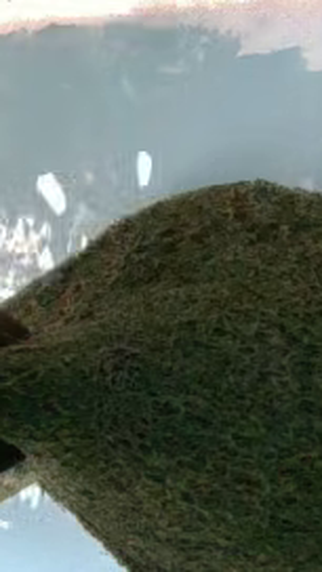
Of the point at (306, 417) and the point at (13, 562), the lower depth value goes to the point at (306, 417).
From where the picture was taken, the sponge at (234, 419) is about 3.2 inches away.
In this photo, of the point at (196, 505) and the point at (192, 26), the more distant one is the point at (192, 26).
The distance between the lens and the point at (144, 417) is 3.3 inches.
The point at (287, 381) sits 3.2 inches from the camera.
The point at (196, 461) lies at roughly 3.2 inches from the camera.
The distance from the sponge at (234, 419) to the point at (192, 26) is 5.4 inches.
